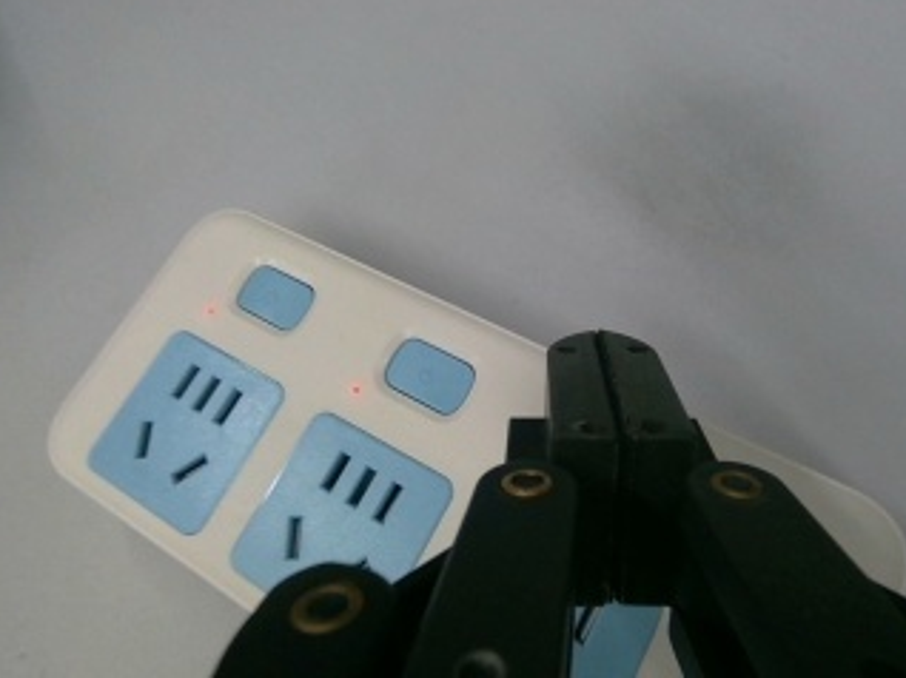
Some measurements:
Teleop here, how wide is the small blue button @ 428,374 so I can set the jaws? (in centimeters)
1.1 cm
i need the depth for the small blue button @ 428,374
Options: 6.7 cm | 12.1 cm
12.1 cm
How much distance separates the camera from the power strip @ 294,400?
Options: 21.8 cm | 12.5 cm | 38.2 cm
12.5 cm
